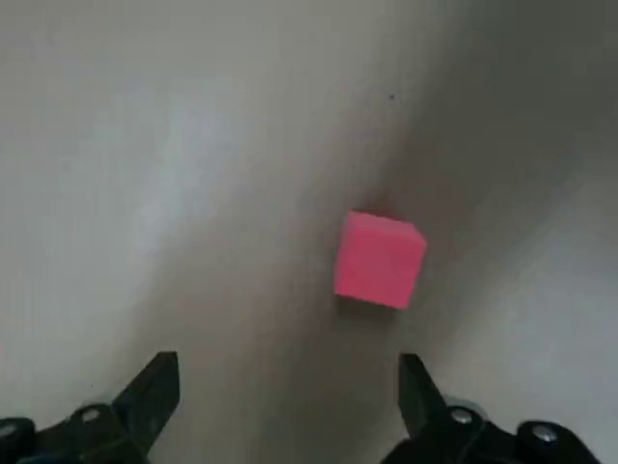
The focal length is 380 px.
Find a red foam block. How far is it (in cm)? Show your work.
Location: (380, 250)
Opposite edges: (339, 251), (419, 269)
Size in pixels = sqrt((419 - 339)^2 + (269 - 251)^2) = 82 px
Physical size ≈ 6.4 cm
Depth = focal length * physical size / size in pixels = 380 * 6.4 / 82 = 29.7 cm
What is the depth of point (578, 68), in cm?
28.3
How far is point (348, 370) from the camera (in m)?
0.38
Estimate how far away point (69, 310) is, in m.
0.38
